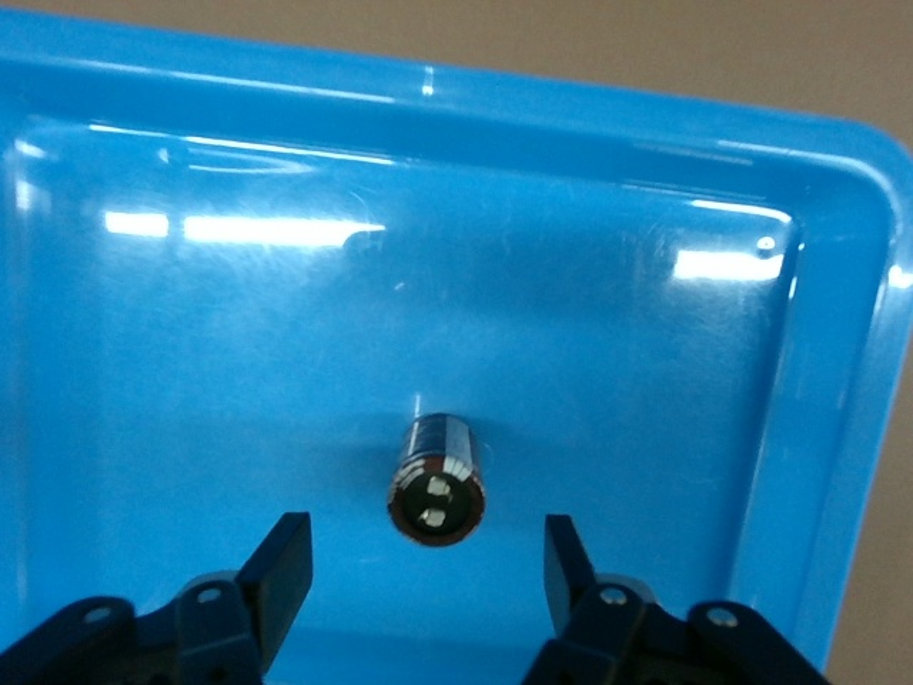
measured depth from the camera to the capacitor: 169 mm
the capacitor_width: 27 mm
